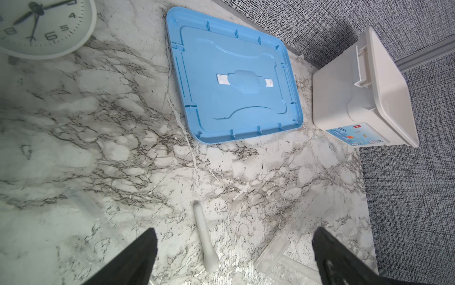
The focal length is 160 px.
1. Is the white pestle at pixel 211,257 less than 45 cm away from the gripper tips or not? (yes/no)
Yes
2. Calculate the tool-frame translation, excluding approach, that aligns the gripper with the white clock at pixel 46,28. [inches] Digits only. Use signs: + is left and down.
(8, -5)
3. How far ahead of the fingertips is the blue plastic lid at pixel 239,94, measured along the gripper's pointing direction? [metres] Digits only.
0.30
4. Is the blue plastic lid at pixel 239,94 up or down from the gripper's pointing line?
up
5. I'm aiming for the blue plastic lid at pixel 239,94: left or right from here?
right
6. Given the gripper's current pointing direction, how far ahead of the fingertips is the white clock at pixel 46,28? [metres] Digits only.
0.15
